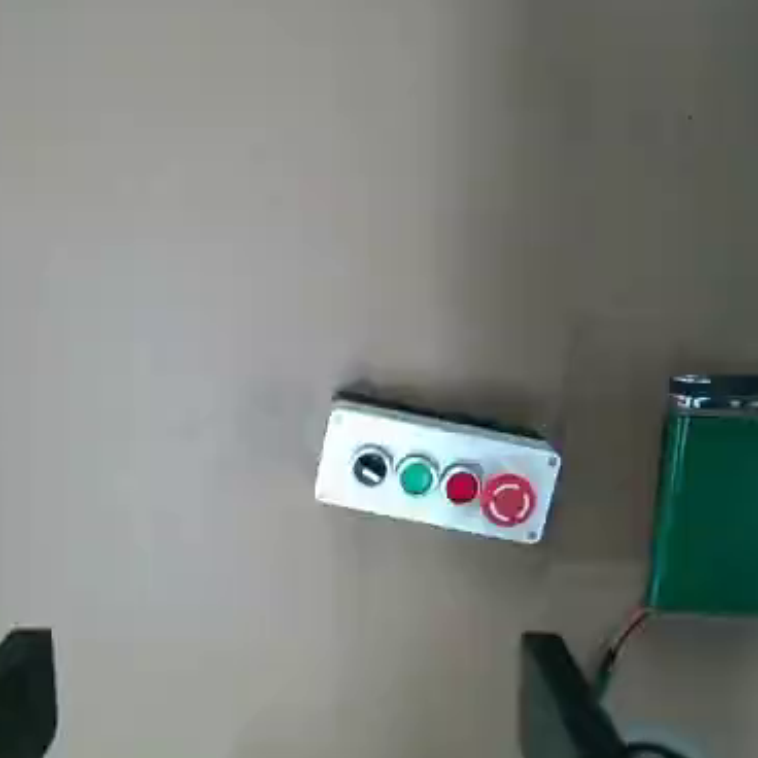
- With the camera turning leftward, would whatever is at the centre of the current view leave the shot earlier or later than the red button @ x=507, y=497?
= later
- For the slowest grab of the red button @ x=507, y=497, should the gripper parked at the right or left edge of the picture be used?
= left
